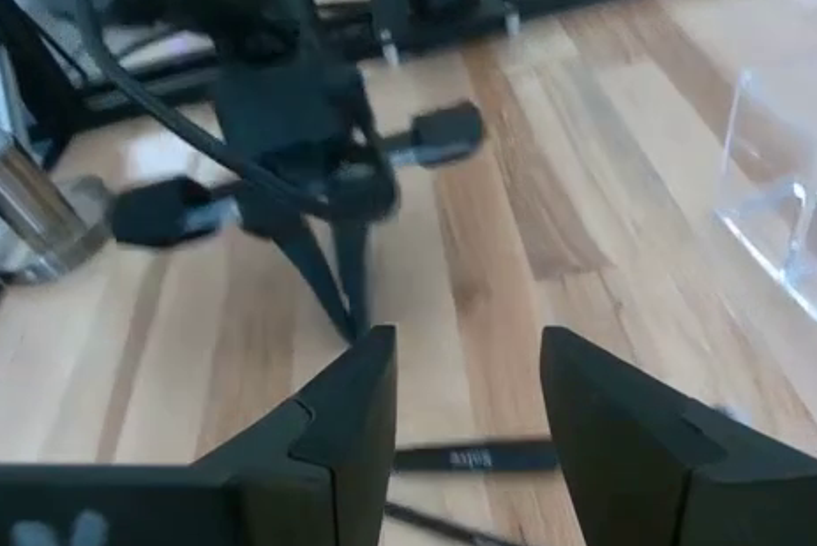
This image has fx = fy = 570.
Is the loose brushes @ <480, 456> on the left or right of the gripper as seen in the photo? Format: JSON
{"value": "right"}

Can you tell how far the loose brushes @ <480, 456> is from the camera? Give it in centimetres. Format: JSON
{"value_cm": 23.1}

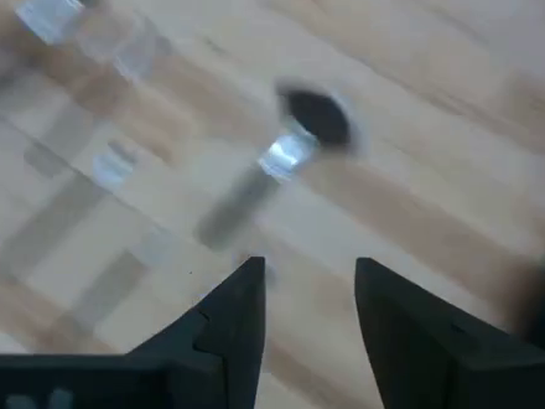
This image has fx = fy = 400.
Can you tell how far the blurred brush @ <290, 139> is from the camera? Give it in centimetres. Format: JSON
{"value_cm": 31.9}

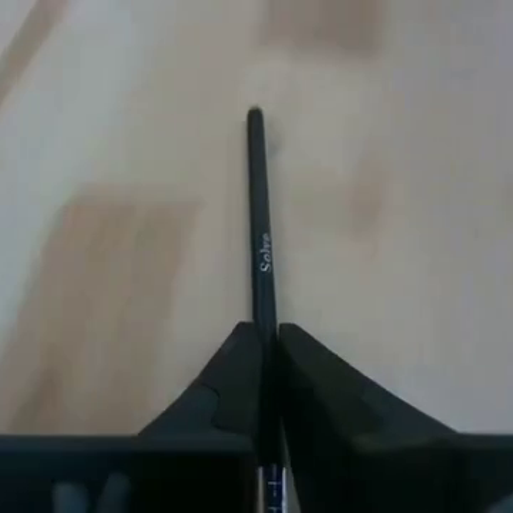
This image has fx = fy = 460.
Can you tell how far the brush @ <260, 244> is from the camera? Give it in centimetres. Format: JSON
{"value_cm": 10.9}

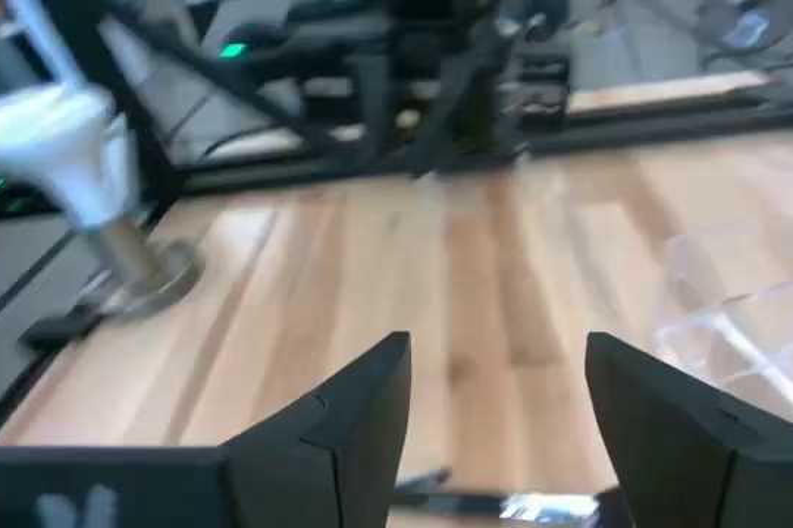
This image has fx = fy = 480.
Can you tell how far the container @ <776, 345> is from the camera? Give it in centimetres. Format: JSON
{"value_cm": 31.2}

